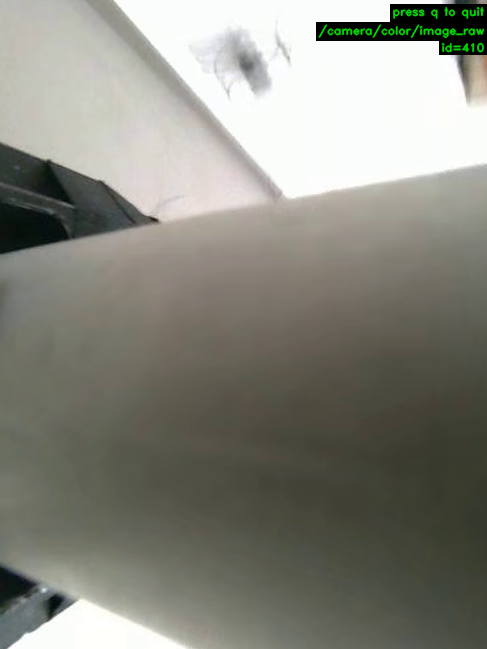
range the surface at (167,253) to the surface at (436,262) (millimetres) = 33
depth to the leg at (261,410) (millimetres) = 42
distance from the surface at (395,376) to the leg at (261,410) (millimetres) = 13
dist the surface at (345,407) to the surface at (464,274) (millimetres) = 17
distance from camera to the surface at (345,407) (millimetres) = 40
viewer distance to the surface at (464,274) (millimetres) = 40
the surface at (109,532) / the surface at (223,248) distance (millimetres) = 38
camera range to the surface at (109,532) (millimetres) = 52
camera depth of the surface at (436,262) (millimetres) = 41
